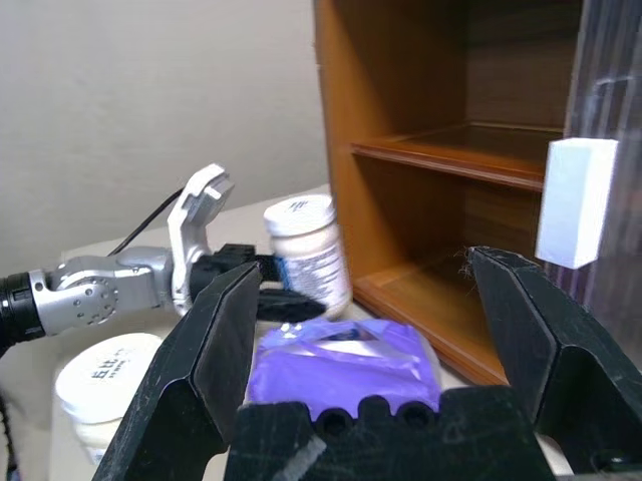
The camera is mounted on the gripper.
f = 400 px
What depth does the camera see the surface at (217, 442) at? 7.6 cm.
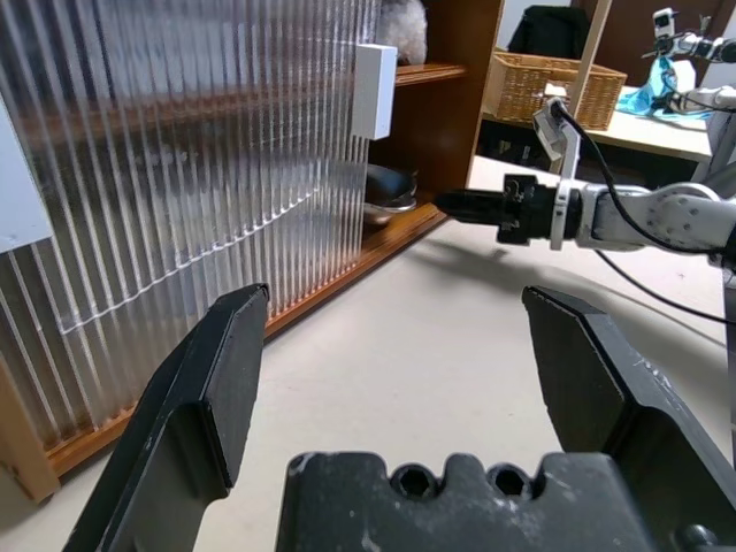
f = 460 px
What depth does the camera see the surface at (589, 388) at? 8.0 cm.
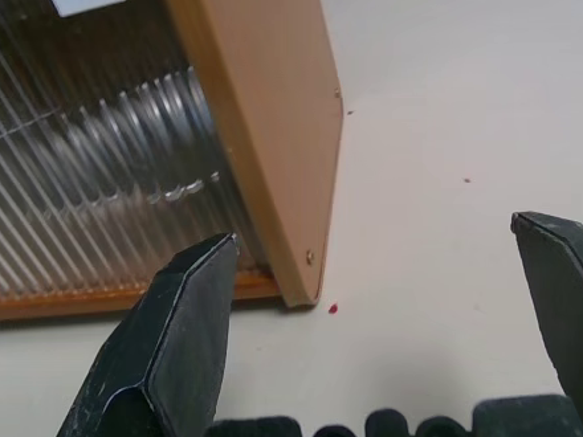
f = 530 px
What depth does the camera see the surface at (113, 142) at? 15.2 cm.
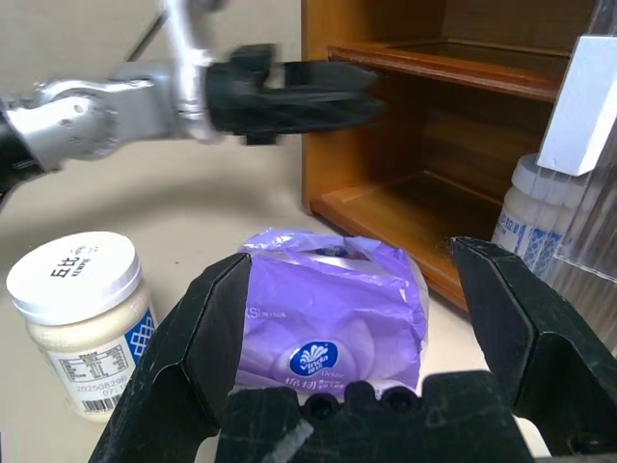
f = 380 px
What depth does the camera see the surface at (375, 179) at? 39.6 cm.
